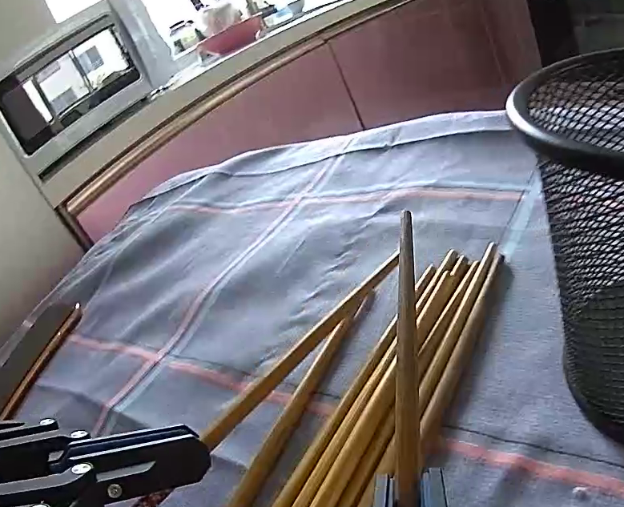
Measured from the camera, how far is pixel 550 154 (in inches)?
3.51

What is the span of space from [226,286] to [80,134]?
759 millimetres

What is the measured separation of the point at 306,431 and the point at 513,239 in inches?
5.11

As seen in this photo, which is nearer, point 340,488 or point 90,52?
point 340,488

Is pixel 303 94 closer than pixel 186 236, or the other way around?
pixel 186 236

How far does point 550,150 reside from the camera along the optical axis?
0.089m

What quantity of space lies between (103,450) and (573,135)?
18.7cm

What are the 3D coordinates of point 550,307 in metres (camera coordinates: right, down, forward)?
(0.093, 0.019, 0.176)

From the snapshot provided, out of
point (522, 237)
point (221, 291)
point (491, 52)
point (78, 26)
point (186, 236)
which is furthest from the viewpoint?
point (491, 52)

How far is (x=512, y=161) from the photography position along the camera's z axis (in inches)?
10.81

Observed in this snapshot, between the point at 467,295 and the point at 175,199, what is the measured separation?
363 millimetres

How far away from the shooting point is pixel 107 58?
2.880ft

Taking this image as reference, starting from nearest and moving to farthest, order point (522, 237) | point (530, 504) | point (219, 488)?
point (530, 504), point (219, 488), point (522, 237)

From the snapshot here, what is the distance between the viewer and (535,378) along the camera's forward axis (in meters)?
0.153

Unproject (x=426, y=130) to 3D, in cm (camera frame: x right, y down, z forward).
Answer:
(7.9, -9.2, 34.4)

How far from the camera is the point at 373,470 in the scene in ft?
0.490

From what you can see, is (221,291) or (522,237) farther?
(221,291)

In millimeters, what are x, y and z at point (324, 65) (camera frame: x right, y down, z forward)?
(14, -451, 1116)

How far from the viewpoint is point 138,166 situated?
778 mm

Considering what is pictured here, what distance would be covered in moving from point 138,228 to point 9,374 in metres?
0.186

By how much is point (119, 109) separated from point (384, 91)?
0.710 meters

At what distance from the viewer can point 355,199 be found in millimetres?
316

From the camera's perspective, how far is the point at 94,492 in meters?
0.131
